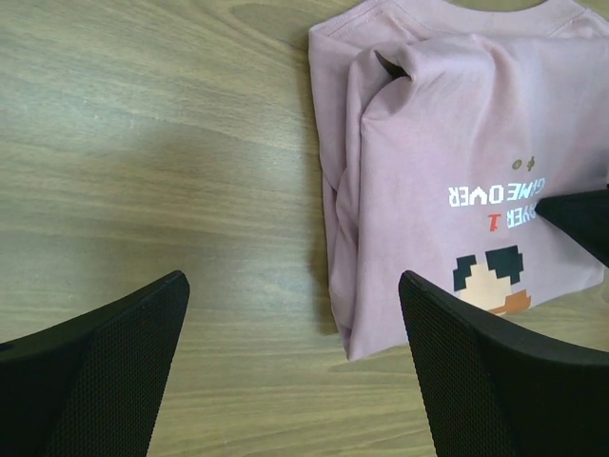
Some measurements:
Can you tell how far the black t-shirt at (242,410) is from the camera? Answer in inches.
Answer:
There isn't a black t-shirt in this view.
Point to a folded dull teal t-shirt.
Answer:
I don't see the folded dull teal t-shirt anywhere in the frame.
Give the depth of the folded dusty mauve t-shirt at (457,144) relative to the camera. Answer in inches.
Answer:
9.5 inches.
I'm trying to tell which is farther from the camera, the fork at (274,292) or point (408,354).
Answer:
There isn't a fork in this view.
